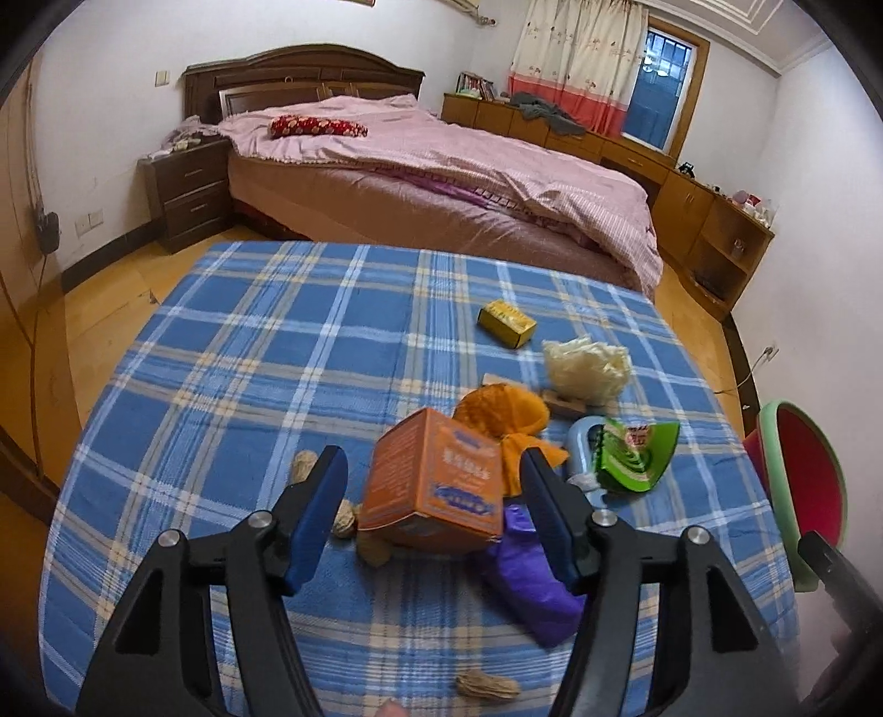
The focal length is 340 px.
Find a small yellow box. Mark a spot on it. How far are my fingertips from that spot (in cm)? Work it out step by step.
Where the fingertips would meet: at (437, 453), depth: about 13.1 cm
Small yellow box: at (498, 317), depth: about 26.9 cm
Ahead = object depth - fingertip depth = 26.9 - 13.1 = 13.8 cm
Right of the fingertips: about 4.9 cm
Down from the fingertips: about -7.3 cm
Total distance = sqrt(ahead^2 + right^2 + down^2) = sqrt(13.8^2 + 4.9^2 + (-7.3)^2) = 16.4 cm
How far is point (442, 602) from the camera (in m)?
0.131
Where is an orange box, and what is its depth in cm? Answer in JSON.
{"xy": [434, 491], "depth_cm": 11.6}
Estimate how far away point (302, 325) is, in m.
0.247
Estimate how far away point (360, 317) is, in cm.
26.5
